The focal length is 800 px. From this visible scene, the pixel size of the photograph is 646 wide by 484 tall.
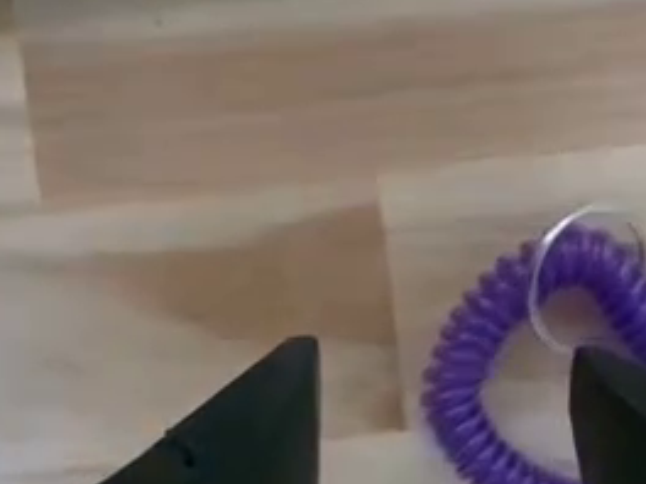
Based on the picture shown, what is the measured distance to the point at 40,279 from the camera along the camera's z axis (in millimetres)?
145

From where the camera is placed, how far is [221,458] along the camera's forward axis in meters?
0.072

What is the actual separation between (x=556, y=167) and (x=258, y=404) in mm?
76

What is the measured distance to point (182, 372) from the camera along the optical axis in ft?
0.473

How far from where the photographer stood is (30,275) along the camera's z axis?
5.70 inches

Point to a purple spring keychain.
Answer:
[559,380]

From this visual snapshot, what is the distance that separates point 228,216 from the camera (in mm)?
141

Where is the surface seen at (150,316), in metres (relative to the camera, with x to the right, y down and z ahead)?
(-0.030, 0.013, 0.144)

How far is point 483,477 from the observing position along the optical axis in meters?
0.137

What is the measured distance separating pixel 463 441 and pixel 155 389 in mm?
56

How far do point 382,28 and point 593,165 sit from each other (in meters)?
0.044

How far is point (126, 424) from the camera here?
0.146 m

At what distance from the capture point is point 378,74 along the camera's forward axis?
0.137m

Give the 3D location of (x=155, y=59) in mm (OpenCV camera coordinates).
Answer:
(-29, -32, 140)
